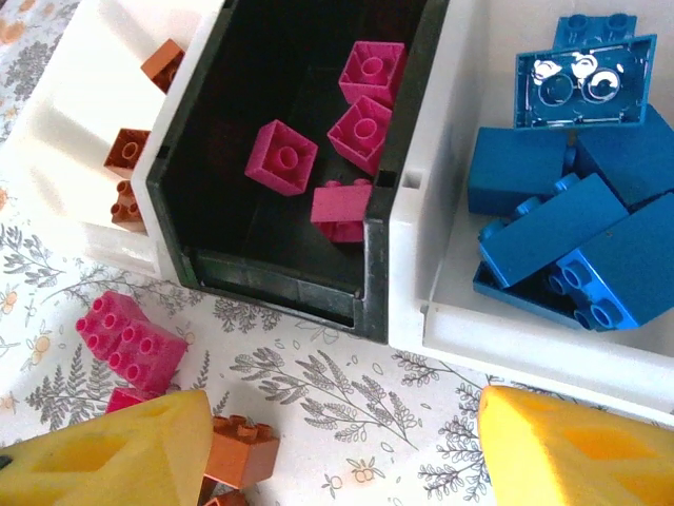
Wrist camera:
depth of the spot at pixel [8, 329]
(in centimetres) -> Depth: 30 centimetres.
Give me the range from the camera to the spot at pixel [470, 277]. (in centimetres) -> I'd estimate 20 centimetres.
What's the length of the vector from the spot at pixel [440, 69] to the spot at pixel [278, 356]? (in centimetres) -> About 16 centimetres.
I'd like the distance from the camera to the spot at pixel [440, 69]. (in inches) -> 6 inches.
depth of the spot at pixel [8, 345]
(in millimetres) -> 300 millimetres from the camera.
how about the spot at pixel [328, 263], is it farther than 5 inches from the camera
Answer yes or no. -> yes
